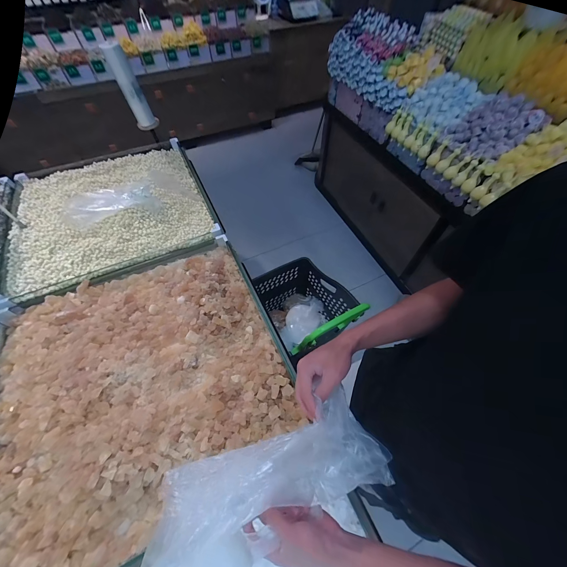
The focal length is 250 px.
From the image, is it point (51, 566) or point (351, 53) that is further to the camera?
point (351, 53)

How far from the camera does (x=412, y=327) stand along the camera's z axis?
0.42 meters

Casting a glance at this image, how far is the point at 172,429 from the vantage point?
0.61m

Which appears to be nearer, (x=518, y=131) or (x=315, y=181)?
(x=518, y=131)

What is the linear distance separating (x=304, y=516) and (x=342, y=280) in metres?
1.52

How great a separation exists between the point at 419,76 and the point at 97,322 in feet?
5.92

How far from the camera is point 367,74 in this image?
1.39 meters

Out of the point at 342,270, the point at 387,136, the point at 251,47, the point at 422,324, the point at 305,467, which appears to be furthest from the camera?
the point at 251,47

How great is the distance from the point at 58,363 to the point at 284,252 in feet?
4.80

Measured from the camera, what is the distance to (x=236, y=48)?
2.05 m

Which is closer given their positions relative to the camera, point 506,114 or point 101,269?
point 101,269

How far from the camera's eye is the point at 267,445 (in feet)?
1.32

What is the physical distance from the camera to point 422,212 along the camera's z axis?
1.28 m

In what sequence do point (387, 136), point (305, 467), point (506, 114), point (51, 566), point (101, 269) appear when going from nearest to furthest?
point (305, 467), point (51, 566), point (101, 269), point (506, 114), point (387, 136)

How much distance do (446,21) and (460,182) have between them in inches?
33.89

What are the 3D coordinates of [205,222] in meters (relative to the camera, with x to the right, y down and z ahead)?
(-0.331, -0.255, 1.045)

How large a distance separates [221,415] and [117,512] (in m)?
0.28

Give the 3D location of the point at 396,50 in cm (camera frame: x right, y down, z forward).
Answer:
(60.2, -123.8, 131.7)

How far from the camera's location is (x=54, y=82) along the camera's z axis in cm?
180.4

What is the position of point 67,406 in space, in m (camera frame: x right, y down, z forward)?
(-0.527, 0.301, 0.605)

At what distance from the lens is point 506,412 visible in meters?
0.34

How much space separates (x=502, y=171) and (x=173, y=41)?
241.8 cm

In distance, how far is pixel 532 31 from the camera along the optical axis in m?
1.00
